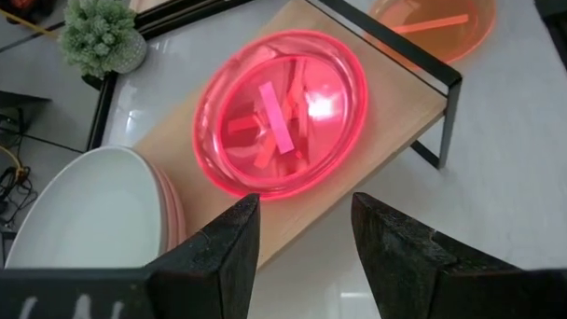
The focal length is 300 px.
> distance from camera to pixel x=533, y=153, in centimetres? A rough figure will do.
31cm
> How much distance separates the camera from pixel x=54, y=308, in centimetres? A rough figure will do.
3cm
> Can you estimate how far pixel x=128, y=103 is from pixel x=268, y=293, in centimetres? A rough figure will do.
47cm
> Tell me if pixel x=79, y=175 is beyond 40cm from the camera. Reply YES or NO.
NO
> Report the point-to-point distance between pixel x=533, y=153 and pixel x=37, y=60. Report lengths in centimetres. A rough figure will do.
366cm
